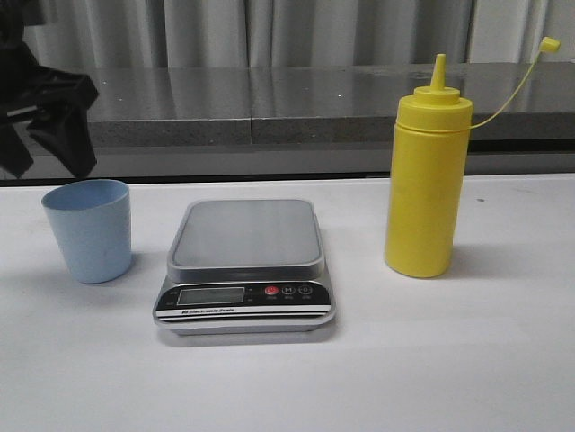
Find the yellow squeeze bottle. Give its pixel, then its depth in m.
(434, 124), 0.369 m
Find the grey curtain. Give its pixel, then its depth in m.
(113, 33), 1.202 m
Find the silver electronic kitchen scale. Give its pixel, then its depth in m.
(234, 262), 0.393 m
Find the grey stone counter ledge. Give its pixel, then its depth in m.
(510, 103), 1.220 m
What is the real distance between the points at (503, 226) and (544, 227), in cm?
4.5
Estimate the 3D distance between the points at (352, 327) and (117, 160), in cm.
46.4
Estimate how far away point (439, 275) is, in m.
0.427
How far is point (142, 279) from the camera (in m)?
0.435
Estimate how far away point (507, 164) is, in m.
0.676
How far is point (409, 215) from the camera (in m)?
0.402
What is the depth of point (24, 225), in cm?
54.7
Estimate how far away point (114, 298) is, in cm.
40.7
